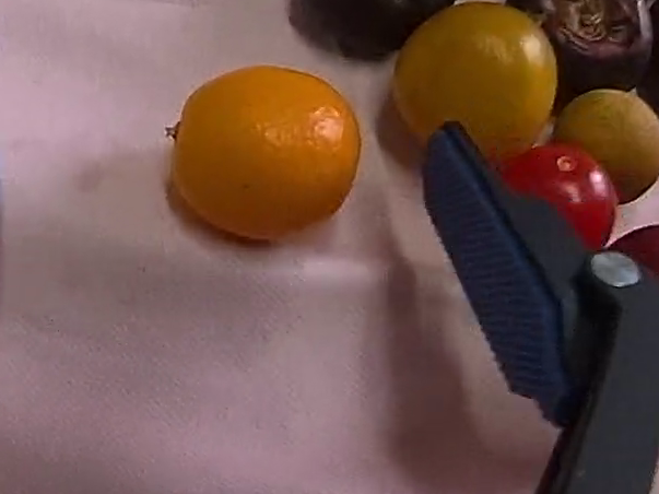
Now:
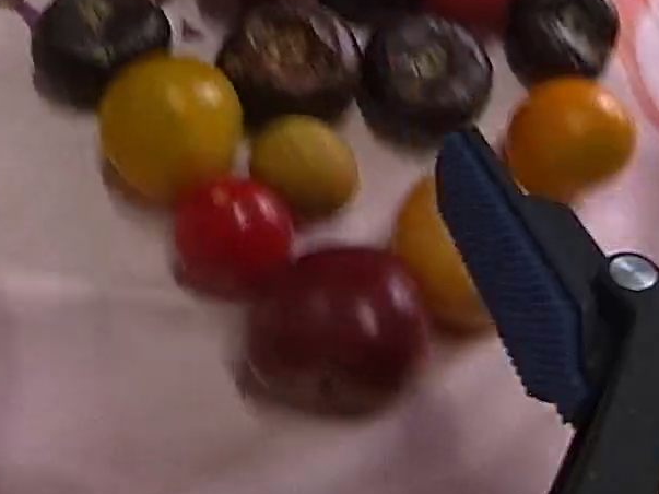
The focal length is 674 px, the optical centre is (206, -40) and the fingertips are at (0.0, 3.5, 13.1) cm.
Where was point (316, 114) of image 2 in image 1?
[613, 84]
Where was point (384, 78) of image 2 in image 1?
out of view
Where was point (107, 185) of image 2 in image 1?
[383, 146]
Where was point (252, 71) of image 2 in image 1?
[556, 29]
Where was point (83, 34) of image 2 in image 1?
out of view
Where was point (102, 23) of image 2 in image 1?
out of view
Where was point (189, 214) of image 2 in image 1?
[521, 183]
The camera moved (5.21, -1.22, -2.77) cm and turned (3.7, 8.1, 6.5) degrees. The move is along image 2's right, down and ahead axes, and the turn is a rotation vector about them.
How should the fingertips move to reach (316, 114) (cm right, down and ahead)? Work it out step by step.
Same point in image 1: (613, 84)
Lens distortion: too large to triangulate
Estimated depth ≈ 18.2 cm
Right of the camera = (x − centre x) × depth ÷ focal length = (316 − 206) × 18.2 ÷ 674 = 3.0 cm
Down from the camera = (y − centre y) × depth ÷ focal length = (114 − (-40)) × 18.2 ÷ 674 = 4.2 cm
From the fingertips = (right, down, depth) − fingertips = (3.0, 4.2, 18.2) − (0.0, 3.5, 13.1) = (3.0, 0.7, 5.1) cm
Between the fingers? no
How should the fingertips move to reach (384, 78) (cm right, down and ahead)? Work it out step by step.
Same point in image 1: out of view, so can't triangulate
Estimated depth ≈ 18.6 cm
Right of the camera ≈ 5.1 cm
Down from the camera ≈ 3.4 cm
From the fingertips = (right, down, depth) − fingertips = (5.1, 3.4, 18.6) − (0.0, 3.5, 13.1) = (5.1, -0.1, 5.5) cm
Between the fingers? no
